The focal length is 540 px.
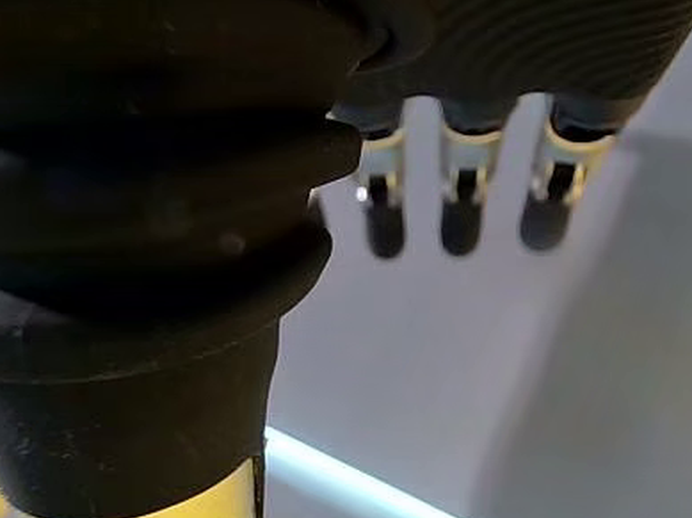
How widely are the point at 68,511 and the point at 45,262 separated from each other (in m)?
0.04

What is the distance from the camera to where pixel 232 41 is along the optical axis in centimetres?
5.1

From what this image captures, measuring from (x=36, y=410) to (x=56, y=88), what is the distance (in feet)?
0.12

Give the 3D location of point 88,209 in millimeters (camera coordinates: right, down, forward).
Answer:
(-23, -4, 51)

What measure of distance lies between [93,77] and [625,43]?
0.07m

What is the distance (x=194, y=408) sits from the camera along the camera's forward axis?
69mm

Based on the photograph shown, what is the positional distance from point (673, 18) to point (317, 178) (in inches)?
2.03

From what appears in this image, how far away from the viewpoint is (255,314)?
0.214ft

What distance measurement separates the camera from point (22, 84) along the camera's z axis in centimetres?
4.8

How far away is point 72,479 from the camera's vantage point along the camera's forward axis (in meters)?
0.07

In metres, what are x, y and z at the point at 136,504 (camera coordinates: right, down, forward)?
(-0.028, 0.033, 0.073)

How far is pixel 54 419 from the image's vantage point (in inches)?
2.52

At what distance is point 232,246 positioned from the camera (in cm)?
6.4

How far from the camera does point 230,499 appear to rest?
78 millimetres

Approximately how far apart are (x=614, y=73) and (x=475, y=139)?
56 millimetres

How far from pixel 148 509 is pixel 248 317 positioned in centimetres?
3.3

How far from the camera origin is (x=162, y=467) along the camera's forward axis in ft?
0.23

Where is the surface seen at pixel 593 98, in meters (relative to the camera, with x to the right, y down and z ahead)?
(0.042, -0.027, 0.091)
